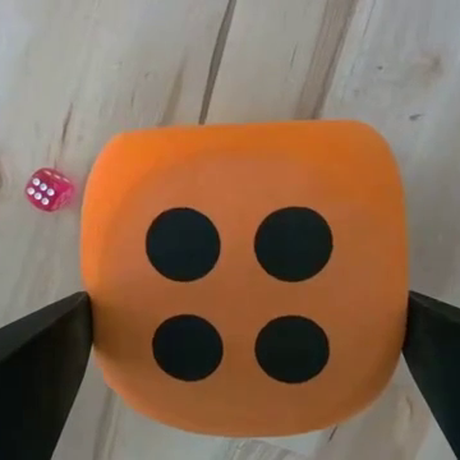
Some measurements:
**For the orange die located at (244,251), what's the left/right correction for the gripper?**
Around 2 mm left.

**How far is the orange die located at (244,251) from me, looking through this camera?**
Close to 96 mm.

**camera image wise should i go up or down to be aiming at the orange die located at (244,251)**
Up in the wrist-cam view.

